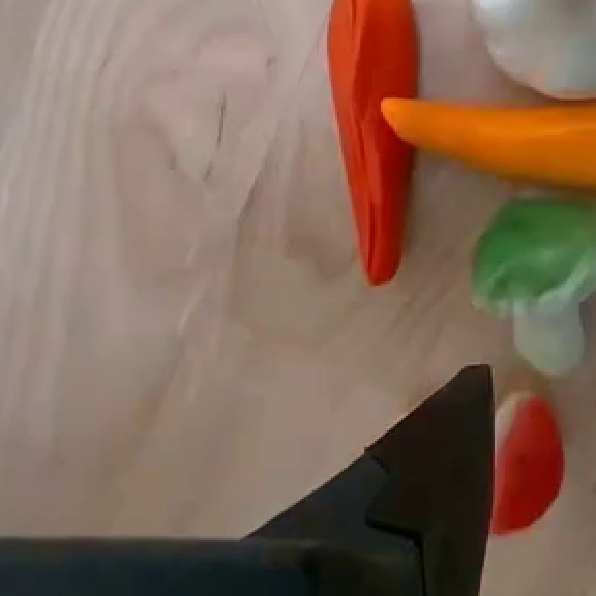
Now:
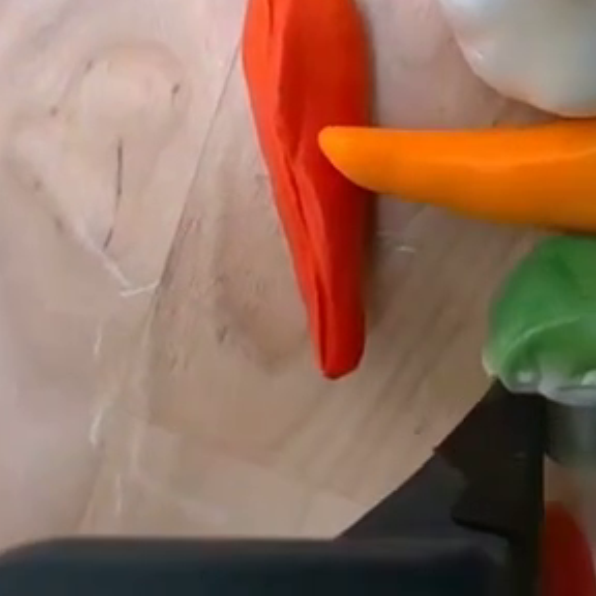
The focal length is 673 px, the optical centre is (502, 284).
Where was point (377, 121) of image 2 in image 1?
[422, 95]
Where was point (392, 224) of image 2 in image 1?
[427, 172]
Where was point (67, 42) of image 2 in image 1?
[192, 22]
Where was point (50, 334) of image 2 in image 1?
[157, 244]
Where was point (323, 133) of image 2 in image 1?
[384, 101]
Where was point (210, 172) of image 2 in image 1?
[290, 126]
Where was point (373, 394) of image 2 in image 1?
[402, 302]
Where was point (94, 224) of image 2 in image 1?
[198, 162]
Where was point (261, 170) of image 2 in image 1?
[333, 127]
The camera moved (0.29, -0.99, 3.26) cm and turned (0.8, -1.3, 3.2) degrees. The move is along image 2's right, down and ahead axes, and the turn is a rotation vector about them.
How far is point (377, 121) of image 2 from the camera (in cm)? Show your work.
Match in image 1: (422, 95)
Lens distortion: small
Without the rotation = (422, 95) rotated by (-0.8, 1.3, -3.2) degrees = (428, 110)
Disparity in x = 428 - 377 = 51 px
Pixels from centre = 428 - 502 = -74 px
Depth = (focal length · move right - pixels from centre · move ahead) / disparity = (673 · 0.29 - (-74) · 3.26) / 51 = (195.17 - (-241.24)) / 51 = 436.41 / 51 = 8.6 cm
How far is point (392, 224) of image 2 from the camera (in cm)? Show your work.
Match in image 1: (427, 172)
Lens distortion: small
Without the rotation = (427, 172) rotated by (-0.8, 1.3, -3.2) degrees = (437, 186)
Disparity in x = 437 - 392 = 45 px
Pixels from centre = 437 - 502 = -65 px
Depth = (focal length · move right - pixels from centre · move ahead) / disparity = (673 · 0.29 - (-65) · 3.26) / 45 = (195.17 - (-211.9)) / 45 = 407.07 / 45 = 9.0 cm
